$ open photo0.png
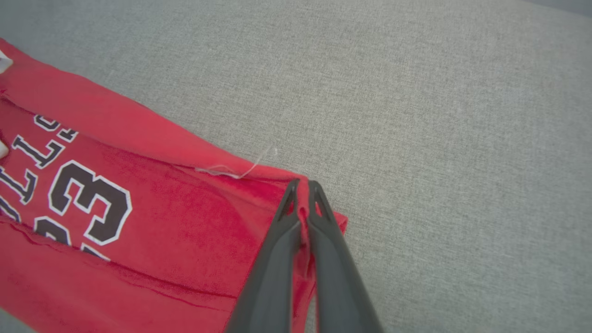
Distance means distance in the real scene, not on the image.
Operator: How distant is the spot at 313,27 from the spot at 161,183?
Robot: ~191 mm
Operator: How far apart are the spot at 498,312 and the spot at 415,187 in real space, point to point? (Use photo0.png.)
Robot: ~90 mm
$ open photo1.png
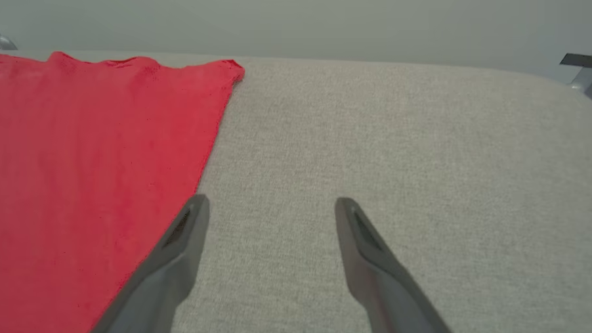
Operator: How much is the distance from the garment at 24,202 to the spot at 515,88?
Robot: ~495 mm
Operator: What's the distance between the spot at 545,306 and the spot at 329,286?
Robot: ~135 mm
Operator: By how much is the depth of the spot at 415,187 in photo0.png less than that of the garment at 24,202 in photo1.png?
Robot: 85 mm
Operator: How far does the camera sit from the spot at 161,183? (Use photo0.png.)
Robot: ~170 mm
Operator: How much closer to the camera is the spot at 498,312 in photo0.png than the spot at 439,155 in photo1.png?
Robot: 158 mm
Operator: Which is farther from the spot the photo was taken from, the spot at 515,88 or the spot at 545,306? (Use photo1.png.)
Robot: the spot at 515,88
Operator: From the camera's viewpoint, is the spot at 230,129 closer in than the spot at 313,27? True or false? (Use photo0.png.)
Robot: true
